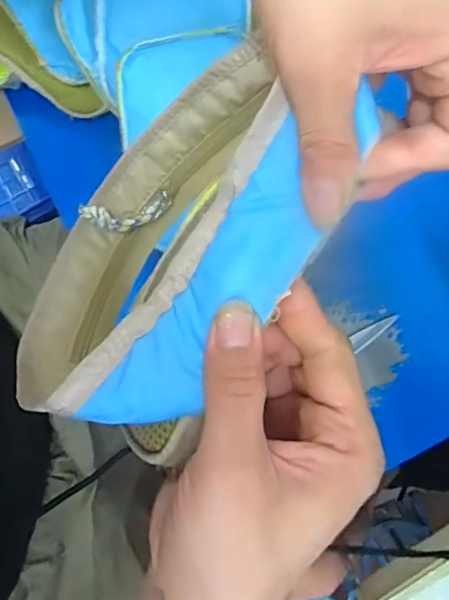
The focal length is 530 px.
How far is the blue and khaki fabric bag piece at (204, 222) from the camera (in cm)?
27.5
